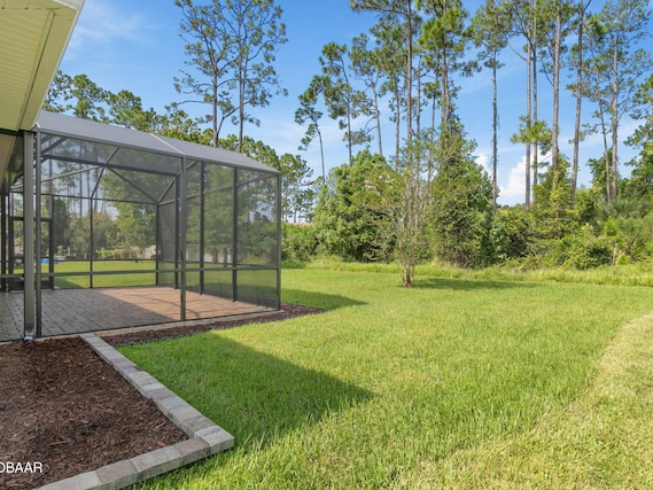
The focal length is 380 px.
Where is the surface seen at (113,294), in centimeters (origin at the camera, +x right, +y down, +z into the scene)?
(-473, 109, 817)

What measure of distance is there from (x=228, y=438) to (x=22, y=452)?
105 cm

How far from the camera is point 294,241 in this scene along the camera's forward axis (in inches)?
730

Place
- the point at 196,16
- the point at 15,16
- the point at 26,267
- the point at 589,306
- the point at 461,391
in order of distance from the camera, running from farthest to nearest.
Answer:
1. the point at 196,16
2. the point at 589,306
3. the point at 26,267
4. the point at 461,391
5. the point at 15,16

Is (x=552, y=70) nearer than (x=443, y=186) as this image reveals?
No

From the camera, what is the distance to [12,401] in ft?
8.30

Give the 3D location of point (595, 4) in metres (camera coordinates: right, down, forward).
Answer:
(12.71, -11.43, 18.13)

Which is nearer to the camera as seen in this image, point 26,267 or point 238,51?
point 26,267

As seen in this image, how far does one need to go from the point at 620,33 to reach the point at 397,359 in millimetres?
26475

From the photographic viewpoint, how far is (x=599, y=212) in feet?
47.4

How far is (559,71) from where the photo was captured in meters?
18.5

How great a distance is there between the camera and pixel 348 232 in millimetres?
16484

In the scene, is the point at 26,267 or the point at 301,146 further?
the point at 301,146

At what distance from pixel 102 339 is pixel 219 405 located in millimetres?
2621

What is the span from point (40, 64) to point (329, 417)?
3.08 meters

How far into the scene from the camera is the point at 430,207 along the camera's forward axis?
31.3ft

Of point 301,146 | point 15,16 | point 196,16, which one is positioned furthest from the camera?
point 301,146

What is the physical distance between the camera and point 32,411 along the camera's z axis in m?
2.36

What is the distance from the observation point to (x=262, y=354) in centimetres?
382

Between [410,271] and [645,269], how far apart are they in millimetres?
6445

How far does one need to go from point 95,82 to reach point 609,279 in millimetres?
25169

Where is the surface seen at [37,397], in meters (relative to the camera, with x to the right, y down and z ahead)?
(-2.04, 1.07, 2.59)

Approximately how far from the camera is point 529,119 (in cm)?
1869
